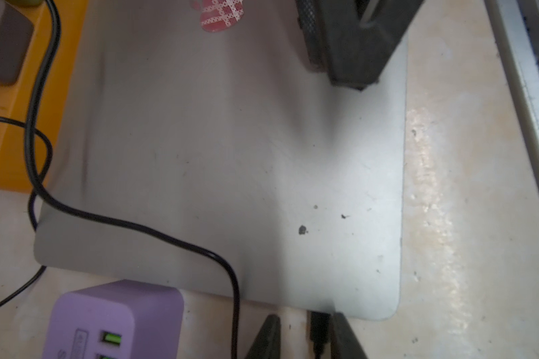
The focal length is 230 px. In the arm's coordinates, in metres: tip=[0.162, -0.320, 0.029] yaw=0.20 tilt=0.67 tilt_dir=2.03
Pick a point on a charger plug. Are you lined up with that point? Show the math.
Charger plug: at (320, 328)
Where the gripper would land if it went straight down: (307, 315)
Gap right in the image ≈ 0.006 m
Gap up in the image ≈ -0.004 m
Image right, in the arm's axes = (cos(yaw), sin(yaw)) = (cos(0.20), sin(0.20)) = (0.980, 0.199)
Image up, in the arm's axes = (-sin(yaw), cos(yaw)) = (-0.199, 0.980)
Move = gap right × image right + gap up × image up = 0.006 × (0.980, 0.199) + (-0.004) × (-0.199, 0.980) = (0.007, -0.003) m
New position = tip + move = (0.162, -0.320) + (0.007, -0.003) = (0.169, -0.323) m
Distance to move = √(0.007² + (-0.003)²) = 0.008 m
Lined up (within 0.02 m)? 0.008 < 0.02, so yes
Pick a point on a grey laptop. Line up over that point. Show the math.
Grey laptop: at (221, 155)
Where the gripper would land if it went straight down: (307, 315)
Gap right in the image ≈ -0.044 m
Gap up in the image ≈ 0.075 m
Image right, in the arm's axes = (cos(yaw), sin(yaw)) = (cos(0.20), sin(0.20)) = (0.980, 0.199)
Image up, in the arm's axes = (-sin(yaw), cos(yaw)) = (-0.199, 0.980)
Move = gap right × image right + gap up × image up = -0.044 × (0.980, 0.199) + 0.075 × (-0.199, 0.980) = (-0.058, 0.065) m
New position = tip + move = (0.162, -0.320) + (-0.058, 0.065) = (0.104, -0.255) m
Distance to move = √((-0.058)² + 0.065²) = 0.087 m
Lined up to begin with (within 0.02 m)? 0.087 ≥ 0.02, so no
